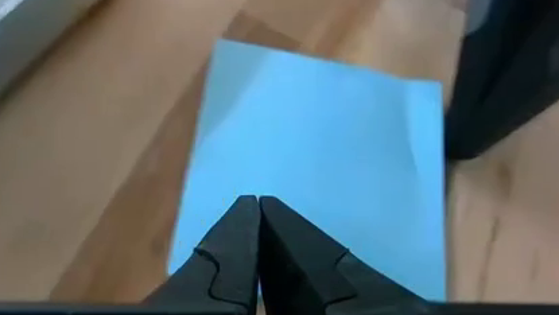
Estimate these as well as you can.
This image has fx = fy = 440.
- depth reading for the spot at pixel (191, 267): 6.7 cm
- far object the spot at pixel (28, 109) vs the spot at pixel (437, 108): the spot at pixel (437, 108)
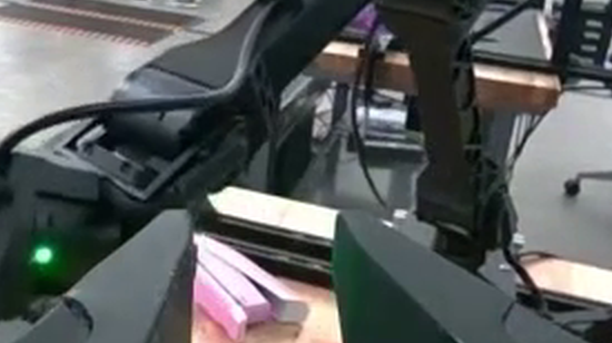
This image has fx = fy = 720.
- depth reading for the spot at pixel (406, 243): 9.4 cm
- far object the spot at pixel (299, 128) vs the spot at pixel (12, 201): the spot at pixel (299, 128)
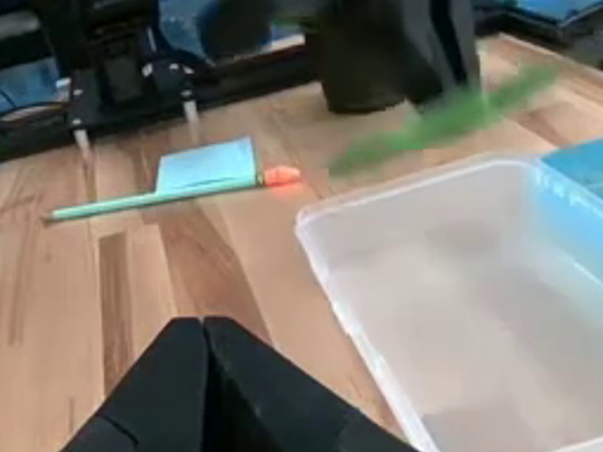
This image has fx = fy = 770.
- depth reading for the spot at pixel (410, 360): 37.1 cm
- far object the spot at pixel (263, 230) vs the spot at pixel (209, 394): the spot at pixel (263, 230)
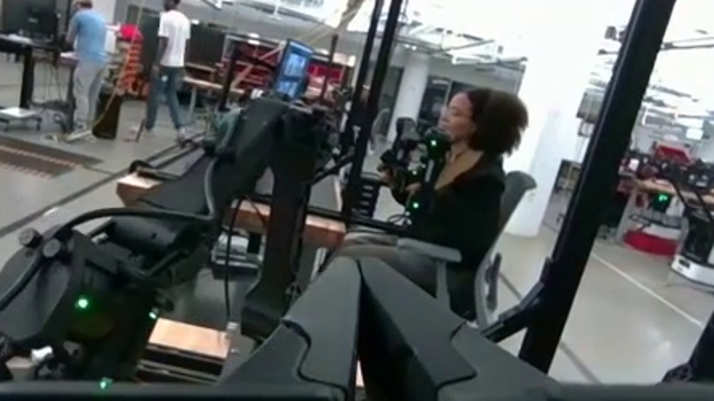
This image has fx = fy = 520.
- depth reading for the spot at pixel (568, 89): 504.3 cm
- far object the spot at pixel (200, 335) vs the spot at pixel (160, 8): the spot at pixel (160, 8)
